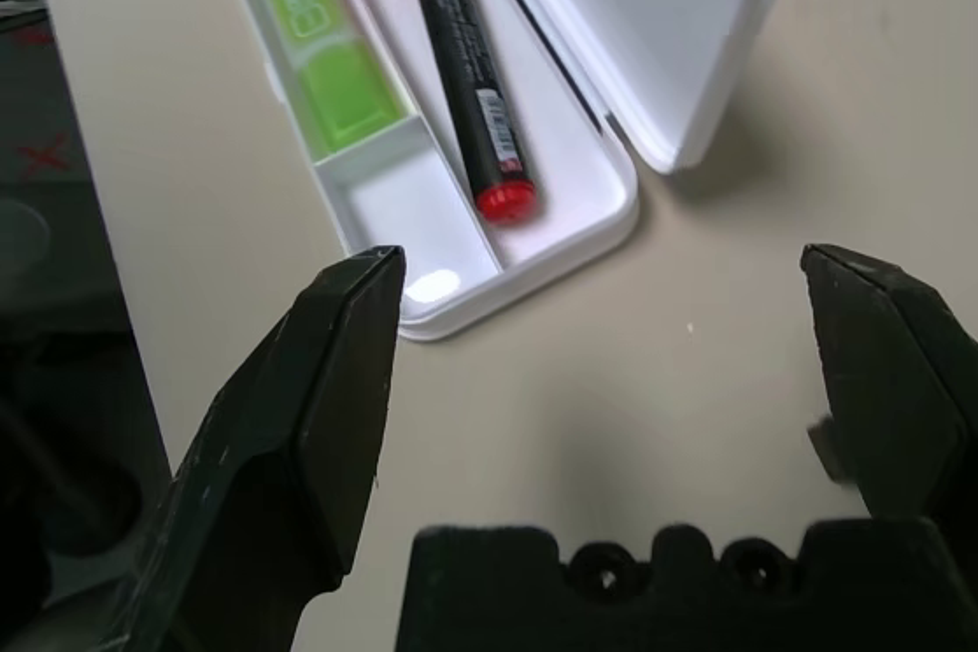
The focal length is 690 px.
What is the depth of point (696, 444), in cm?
18.1
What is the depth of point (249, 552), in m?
0.074
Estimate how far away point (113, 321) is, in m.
0.422
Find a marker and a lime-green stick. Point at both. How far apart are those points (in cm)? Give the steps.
Marker: at (503, 195), depth: about 20.1 cm
Lime-green stick: at (344, 83), depth: about 22.3 cm
Offset in the image plane: about 6.5 cm
Depth offset = 22.3 - 20.1 = 2.2 cm
Total distance = sqrt(offset in the image plane^2 + depth offset^2) = sqrt(6.5^2 + 2.2^2) = 6.9 cm
